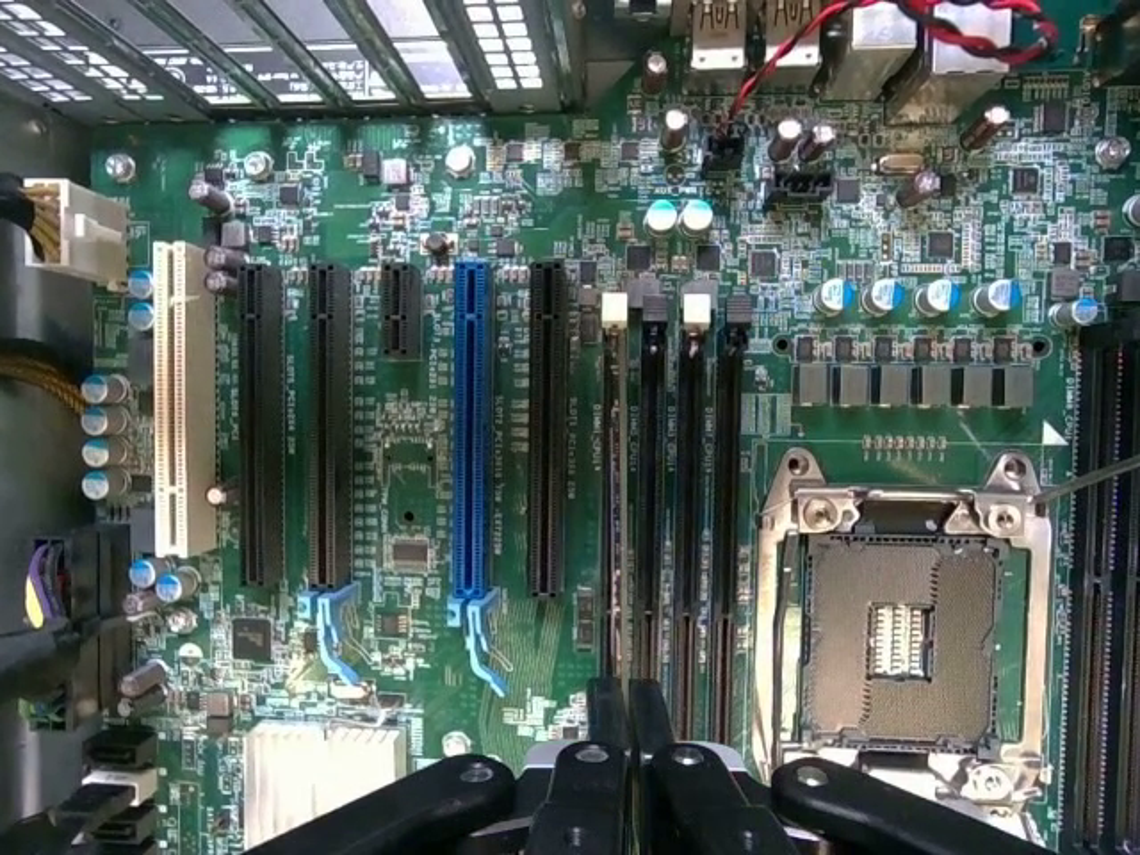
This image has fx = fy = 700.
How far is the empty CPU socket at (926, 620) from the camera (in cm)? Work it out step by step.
Real size ≈ 7.7 cm
Endpoints: (759, 618), (1049, 623)
Apparent size = √((1049 − 759)² + (623 − 618)²) = 290 px
Distance from the camera = focal length × real size / apparent size = 700 × 7.7 / 290 = 18.6 cm
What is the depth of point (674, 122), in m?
0.178
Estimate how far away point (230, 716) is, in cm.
20.6
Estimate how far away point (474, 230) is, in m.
0.196
